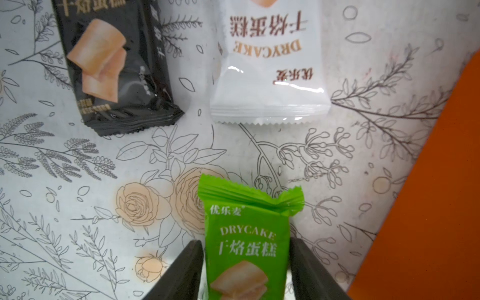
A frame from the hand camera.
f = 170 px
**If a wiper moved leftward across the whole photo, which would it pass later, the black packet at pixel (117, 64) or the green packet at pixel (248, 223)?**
The black packet.

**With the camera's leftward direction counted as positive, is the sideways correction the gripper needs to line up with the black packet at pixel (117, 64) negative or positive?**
Positive.

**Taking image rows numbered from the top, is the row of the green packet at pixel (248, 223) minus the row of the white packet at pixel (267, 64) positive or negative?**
Positive.

